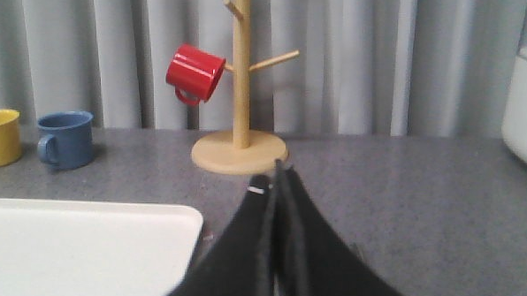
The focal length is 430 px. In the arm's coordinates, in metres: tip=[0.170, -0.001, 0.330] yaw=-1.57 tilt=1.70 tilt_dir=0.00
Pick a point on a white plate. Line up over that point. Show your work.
White plate: pixel (89, 255)
Spot straight below the gripper: below the picture
Error right in the picture ≈ -0.195 m
Error up in the picture ≈ 0.283 m
Picture right, in the arm's axes = (cos(yaw), sin(yaw)) = (cos(-1.57), sin(-1.57)) = (0.001, -1.000)
Picture up, in the arm's axes = (-sin(yaw), cos(yaw)) = (1.000, 0.001)
Move = error right × picture right + error up × picture up = -0.195 × (0.001, -1.000) + 0.283 × (1.000, 0.001) = (0.283, 0.195) m
Goal = tip + move = (0.170, -0.001) + (0.283, 0.195) = (0.453, 0.194) m
Length of the move = √(0.283² + 0.195²) = 0.344 m
Lined up before moving (within 0.02 m)? 0.344 ≥ 0.02, so no
